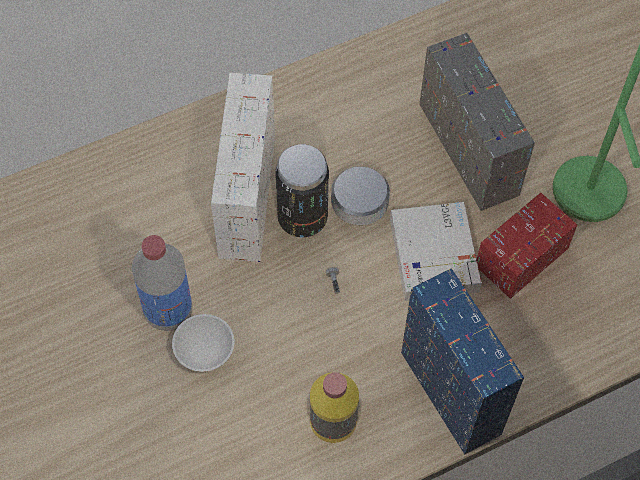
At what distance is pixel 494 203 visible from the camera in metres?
1.869

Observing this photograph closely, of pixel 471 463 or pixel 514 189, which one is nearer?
pixel 514 189

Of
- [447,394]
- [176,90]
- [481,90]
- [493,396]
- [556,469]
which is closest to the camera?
[493,396]

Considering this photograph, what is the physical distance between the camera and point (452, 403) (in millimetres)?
1641

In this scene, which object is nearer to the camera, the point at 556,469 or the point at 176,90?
the point at 556,469

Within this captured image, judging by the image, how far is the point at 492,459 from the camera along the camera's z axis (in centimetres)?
234.4

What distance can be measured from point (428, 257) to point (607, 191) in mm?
294

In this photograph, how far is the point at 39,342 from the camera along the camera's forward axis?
1769mm

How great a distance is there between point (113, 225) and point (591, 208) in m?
0.697

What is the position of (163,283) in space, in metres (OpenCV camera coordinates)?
(-0.204, 0.057, 1.658)

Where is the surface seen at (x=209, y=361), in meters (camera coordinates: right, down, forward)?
(-0.152, 0.167, 1.753)

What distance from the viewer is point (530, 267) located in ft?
5.767

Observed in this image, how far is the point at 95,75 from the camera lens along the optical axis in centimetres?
274.2

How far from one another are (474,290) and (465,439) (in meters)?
0.238

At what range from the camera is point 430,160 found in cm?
191.3

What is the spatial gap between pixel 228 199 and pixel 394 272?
0.282 meters

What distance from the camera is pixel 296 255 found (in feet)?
6.022
